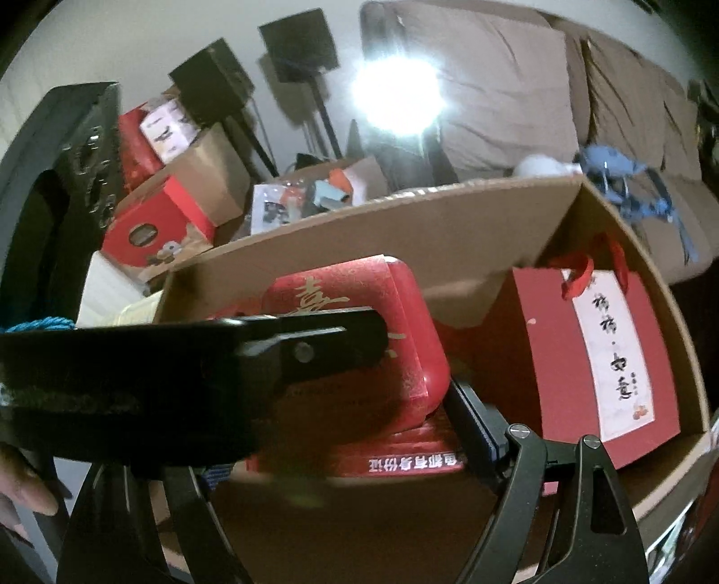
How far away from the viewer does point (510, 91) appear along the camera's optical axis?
488 millimetres

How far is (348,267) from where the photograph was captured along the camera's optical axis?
12.3cm

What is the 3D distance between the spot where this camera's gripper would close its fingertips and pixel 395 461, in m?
0.099

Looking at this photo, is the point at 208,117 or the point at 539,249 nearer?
the point at 539,249

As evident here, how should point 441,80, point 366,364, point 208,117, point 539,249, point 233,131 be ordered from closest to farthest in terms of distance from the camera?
1. point 366,364
2. point 539,249
3. point 441,80
4. point 208,117
5. point 233,131

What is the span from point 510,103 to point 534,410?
77.0 cm

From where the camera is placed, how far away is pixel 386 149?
487 millimetres

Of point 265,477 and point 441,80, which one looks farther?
point 441,80

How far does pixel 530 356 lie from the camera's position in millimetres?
110

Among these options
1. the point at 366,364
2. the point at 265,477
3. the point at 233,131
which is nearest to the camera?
the point at 366,364

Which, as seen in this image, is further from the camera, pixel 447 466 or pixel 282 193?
pixel 282 193

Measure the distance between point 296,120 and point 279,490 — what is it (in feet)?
3.551

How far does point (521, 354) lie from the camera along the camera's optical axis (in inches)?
4.72

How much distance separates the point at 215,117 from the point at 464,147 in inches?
26.08

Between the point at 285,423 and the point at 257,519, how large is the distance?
17.5 cm

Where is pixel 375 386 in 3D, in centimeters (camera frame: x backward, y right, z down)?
(-9.3, 0.8, 3.0)

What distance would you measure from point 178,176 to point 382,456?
767 millimetres

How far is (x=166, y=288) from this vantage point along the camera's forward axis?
202 millimetres

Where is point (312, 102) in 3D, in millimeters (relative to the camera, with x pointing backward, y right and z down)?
(-813, -143, -710)

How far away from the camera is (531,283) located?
0.128 m

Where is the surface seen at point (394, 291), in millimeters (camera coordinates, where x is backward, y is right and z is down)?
(-112, 18, -3)

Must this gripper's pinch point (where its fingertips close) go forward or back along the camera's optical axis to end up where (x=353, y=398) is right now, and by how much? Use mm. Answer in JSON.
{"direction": "back", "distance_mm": 38}

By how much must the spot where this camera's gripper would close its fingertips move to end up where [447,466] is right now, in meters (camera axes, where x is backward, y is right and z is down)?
(-0.035, 0.068, 0.084)

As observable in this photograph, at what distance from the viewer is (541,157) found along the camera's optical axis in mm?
487

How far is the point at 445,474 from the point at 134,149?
0.878m

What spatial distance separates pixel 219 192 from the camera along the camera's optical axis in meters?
0.675

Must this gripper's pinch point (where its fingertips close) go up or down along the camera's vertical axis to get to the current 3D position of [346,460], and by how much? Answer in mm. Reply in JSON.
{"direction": "down", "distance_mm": 85}
